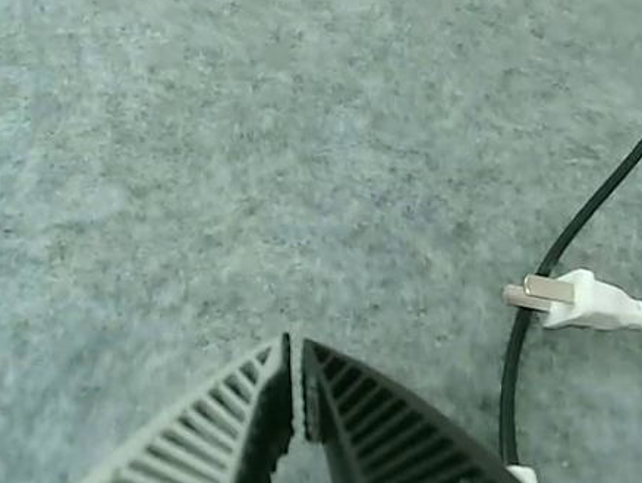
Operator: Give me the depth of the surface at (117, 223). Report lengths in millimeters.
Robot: About 211 mm from the camera.
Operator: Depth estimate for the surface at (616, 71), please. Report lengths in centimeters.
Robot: It's roughly 28.9 cm from the lens.
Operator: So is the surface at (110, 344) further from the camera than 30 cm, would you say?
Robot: no
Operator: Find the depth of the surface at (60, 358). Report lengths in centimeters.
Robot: That's 18.5 cm.
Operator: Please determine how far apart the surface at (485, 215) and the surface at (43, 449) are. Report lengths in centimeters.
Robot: Approximately 15.5 cm.
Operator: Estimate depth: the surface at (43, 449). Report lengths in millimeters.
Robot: I'd estimate 171 mm.
